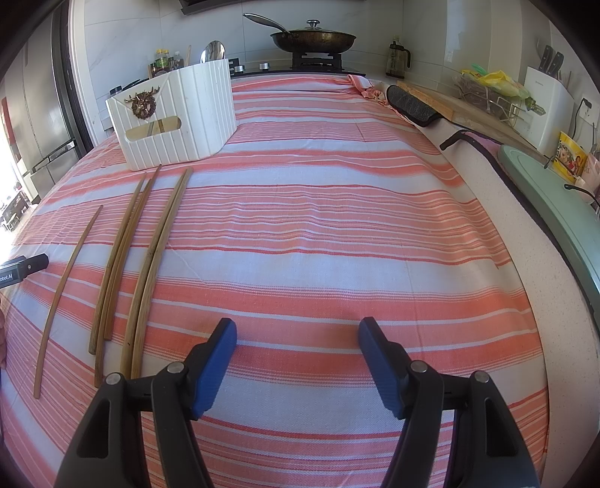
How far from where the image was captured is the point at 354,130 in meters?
0.29

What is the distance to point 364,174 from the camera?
8.42 inches

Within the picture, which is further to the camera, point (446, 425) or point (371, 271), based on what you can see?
point (371, 271)

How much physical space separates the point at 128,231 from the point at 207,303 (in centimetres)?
12.5

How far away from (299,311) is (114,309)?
13.4 centimetres

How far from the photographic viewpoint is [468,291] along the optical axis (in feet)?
0.41

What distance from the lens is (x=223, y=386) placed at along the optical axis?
0.10 m

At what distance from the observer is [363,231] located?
0.17 meters

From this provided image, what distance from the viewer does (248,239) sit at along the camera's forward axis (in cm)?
16.5

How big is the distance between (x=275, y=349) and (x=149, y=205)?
19.3 centimetres

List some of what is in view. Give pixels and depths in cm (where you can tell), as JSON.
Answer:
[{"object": "white ribbed holder box", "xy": [176, 116], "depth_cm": 20.7}, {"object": "lidded frying pan", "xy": [313, 38]}]

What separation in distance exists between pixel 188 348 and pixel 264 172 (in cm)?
18.0

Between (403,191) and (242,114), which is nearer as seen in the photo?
(403,191)

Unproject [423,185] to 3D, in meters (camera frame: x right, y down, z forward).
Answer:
(0.127, -0.074, 0.196)

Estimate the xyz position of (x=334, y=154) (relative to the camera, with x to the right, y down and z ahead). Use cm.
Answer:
(4.4, -12.1, 24.3)

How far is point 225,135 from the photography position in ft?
0.92

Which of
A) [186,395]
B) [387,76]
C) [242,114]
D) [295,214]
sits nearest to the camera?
[186,395]

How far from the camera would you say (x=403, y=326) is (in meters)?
0.12
